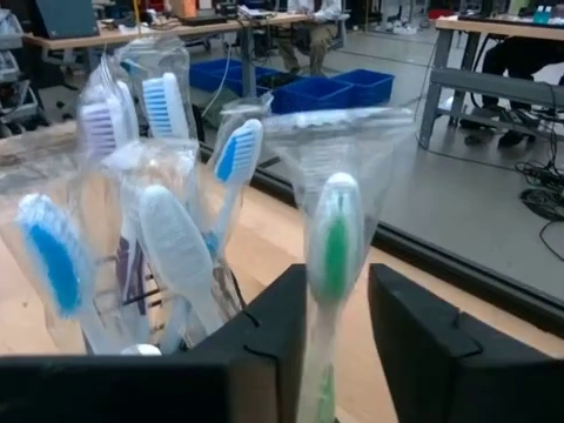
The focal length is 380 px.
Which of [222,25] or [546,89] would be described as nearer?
[546,89]

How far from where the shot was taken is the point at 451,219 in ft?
6.243

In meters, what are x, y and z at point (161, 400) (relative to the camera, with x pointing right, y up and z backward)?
(-0.011, -0.018, -0.036)

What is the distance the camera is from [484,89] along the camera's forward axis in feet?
7.445

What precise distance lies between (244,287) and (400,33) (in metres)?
6.142

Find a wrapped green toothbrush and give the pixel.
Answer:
(329, 264)

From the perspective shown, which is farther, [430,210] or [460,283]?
[430,210]

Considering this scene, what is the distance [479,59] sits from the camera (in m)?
2.469

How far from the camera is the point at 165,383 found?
35 mm

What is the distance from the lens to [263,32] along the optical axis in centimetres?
300.4

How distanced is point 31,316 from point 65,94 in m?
3.519

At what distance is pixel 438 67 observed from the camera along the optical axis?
93.82 inches

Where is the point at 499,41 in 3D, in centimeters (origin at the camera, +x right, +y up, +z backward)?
(139.5, 108.7, -234.2)

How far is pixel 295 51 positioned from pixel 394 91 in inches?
39.30

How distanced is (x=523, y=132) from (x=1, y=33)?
2.844 meters

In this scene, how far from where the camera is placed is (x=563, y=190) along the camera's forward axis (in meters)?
2.037

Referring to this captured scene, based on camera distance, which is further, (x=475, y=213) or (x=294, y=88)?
(x=294, y=88)

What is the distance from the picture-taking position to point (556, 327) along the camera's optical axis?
0.925ft
